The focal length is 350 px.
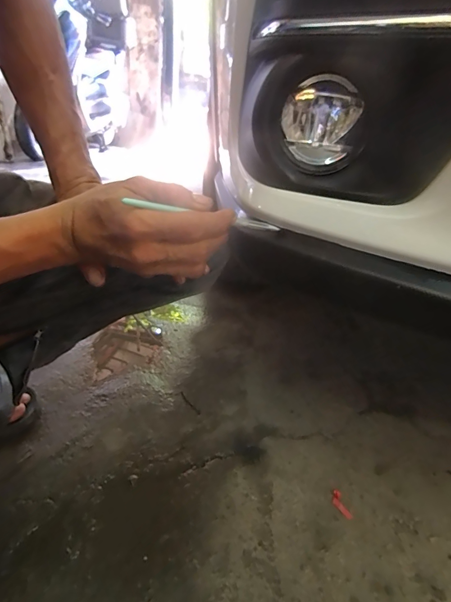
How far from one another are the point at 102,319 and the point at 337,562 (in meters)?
0.40

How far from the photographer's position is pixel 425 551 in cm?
40.1

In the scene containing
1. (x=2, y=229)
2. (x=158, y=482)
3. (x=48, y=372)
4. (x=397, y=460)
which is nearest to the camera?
(x=2, y=229)

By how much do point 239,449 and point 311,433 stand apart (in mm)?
120

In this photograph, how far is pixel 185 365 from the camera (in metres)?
0.68

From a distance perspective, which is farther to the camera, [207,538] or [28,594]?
[207,538]

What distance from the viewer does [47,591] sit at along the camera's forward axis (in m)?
0.34

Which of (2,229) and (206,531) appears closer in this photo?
(2,229)

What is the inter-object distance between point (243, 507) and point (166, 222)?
0.37 metres

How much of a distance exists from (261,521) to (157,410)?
0.23m

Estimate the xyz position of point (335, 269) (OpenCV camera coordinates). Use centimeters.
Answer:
(30.5, -8.7, 96.1)

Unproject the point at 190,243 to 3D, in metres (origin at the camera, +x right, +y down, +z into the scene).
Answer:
(-0.026, -0.044, 0.264)

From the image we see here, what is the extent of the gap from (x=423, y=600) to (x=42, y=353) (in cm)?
51.7

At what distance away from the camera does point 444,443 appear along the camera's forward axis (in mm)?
542

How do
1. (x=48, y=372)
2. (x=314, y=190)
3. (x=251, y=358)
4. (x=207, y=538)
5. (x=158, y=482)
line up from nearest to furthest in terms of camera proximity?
(x=314, y=190) → (x=207, y=538) → (x=158, y=482) → (x=48, y=372) → (x=251, y=358)

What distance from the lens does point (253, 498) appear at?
443mm

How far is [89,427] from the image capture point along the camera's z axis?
522 mm

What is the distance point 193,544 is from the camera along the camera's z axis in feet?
1.29

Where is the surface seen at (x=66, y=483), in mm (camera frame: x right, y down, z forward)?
(-205, 234, 445)

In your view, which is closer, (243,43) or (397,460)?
(243,43)

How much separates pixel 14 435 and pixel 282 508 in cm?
38.2

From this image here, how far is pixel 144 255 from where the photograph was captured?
26.5cm

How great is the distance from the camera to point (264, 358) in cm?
70.8
